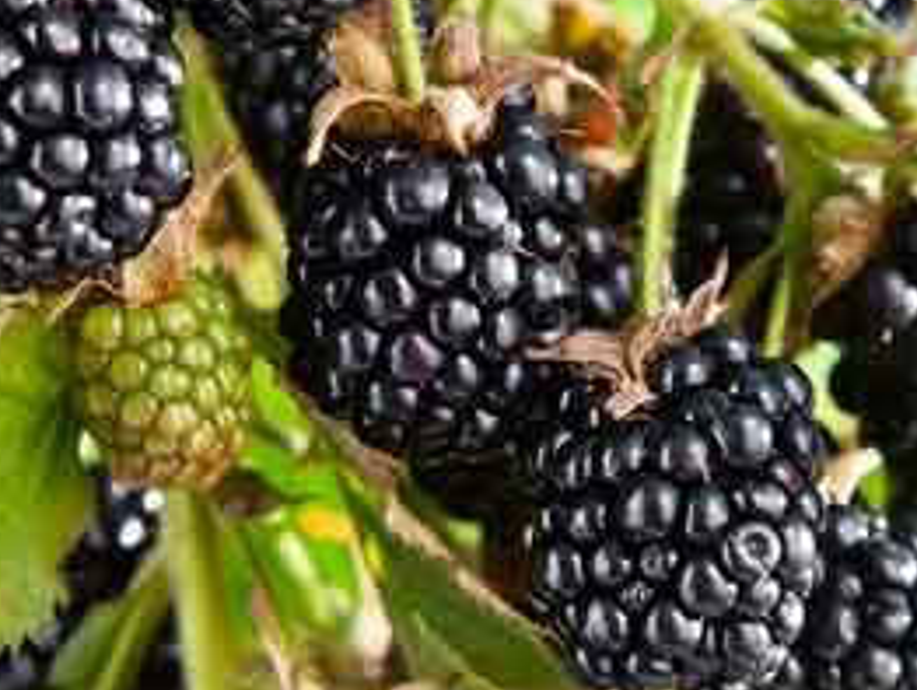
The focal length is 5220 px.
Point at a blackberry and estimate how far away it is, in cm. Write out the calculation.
Pixel: (435, 288)
Opposite edges: (400, 457), (512, 92)
Apparent span = sqrt((512 - 400)^2 + (457 - 92)^2) = 382 px
True span: about 2.8 cm
Depth = focal length * true span / apparent span = 5220 * 2.8 / 382 = 38.3 cm
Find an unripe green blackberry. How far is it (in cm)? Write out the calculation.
Pixel: (166, 387)
Opposite edges: (162, 302), (173, 485)
Apparent span = sqrt((173 - 162)^2 + (485 - 302)^2) = 183 px
True span: about 1.3 cm
Depth = focal length * true span / apparent span = 5220 * 1.3 / 183 = 37.1 cm
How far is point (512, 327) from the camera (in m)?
0.38
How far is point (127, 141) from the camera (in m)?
0.37
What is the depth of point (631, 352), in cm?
38.1
